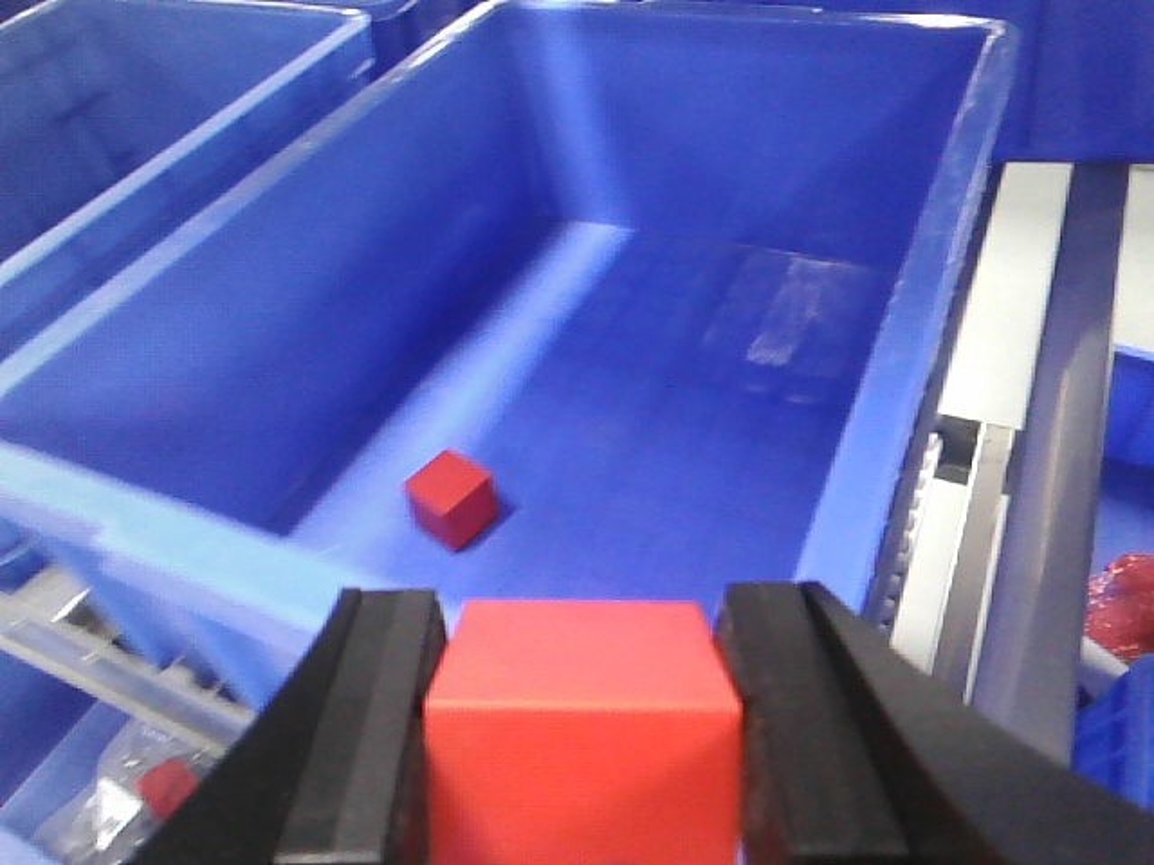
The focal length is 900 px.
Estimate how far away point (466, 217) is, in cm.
63.8
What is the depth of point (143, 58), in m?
0.755
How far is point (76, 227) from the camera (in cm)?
47.3
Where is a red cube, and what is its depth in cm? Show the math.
Pixel: (451, 491)
Edges: (423, 467), (484, 528)
Size in pixels = sqrt((484 - 423)**2 + (528 - 467)**2) = 86 px
Real size ~ 4.8 cm
Depth = focal length * real size / size in pixels = 900 * 4.8 / 86 = 50.2 cm
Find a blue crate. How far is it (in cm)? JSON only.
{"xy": [626, 253], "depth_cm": 68.6}
